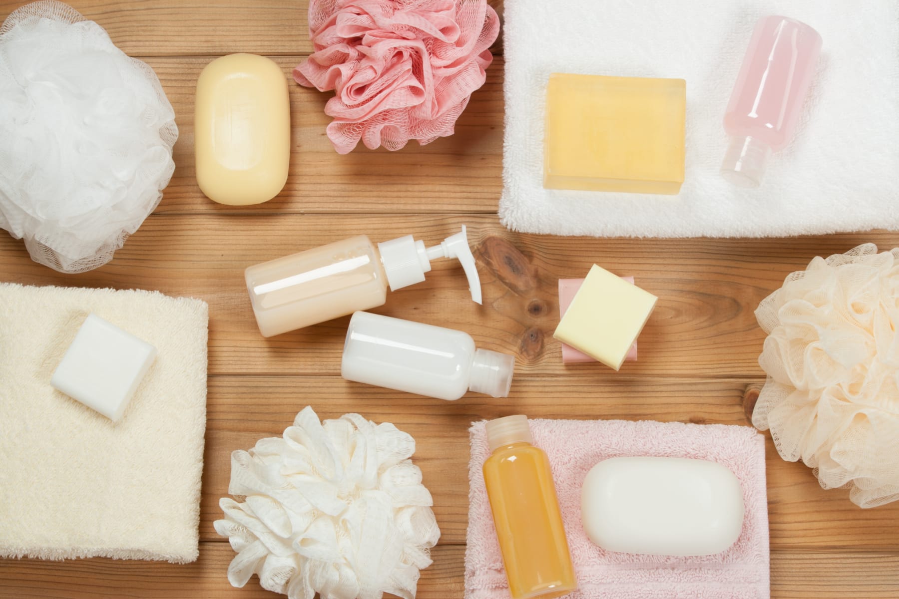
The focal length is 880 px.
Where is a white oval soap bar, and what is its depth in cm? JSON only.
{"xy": [662, 505], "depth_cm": 47.6}
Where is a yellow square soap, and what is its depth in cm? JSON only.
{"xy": [615, 134], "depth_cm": 48.0}
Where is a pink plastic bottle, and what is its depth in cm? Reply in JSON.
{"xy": [768, 95], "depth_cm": 47.6}
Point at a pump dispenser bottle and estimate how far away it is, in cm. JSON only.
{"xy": [345, 278], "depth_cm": 49.3}
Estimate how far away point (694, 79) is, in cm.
49.4
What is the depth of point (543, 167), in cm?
49.6
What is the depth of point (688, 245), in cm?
52.0
